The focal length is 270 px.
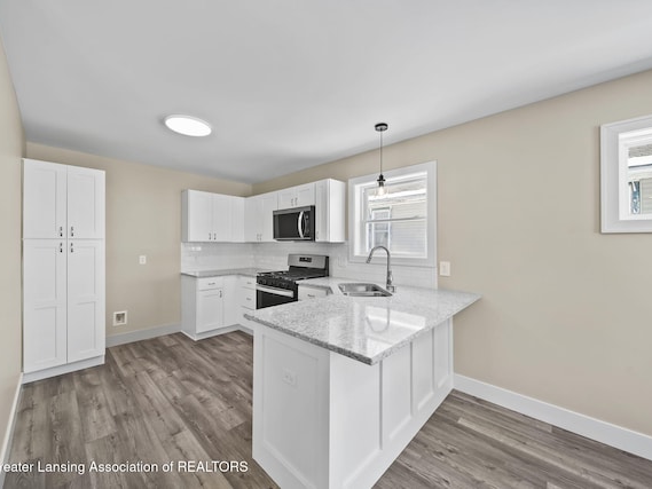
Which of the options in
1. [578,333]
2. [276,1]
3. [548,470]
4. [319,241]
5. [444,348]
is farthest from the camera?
[319,241]

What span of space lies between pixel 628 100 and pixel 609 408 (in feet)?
6.77

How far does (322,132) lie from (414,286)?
183cm

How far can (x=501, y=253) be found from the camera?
92.7 inches

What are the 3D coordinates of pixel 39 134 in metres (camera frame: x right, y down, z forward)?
(-2.94, -1.13, 2.72)

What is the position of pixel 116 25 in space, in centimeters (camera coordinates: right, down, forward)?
(-109, -113, 139)

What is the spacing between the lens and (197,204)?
405 centimetres

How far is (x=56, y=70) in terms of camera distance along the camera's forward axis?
1724mm

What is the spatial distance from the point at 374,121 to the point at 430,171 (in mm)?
748

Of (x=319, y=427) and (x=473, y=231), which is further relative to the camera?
(x=473, y=231)

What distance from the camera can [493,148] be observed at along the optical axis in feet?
7.89

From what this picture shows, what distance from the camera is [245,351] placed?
3399 mm

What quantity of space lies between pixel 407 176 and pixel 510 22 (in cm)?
157

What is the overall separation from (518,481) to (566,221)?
1.72 meters

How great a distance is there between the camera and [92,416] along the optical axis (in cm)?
208

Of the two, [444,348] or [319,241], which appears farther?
[319,241]

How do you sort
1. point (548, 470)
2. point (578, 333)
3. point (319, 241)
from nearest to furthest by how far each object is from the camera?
point (548, 470) < point (578, 333) < point (319, 241)

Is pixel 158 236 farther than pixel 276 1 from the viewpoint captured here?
Yes

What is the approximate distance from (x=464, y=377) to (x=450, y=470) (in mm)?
996

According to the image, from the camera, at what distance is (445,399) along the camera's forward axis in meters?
2.42

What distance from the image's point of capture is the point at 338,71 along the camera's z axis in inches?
71.5

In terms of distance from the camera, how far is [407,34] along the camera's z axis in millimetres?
1510

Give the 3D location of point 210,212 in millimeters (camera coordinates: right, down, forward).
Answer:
(-1798, -496, 4182)
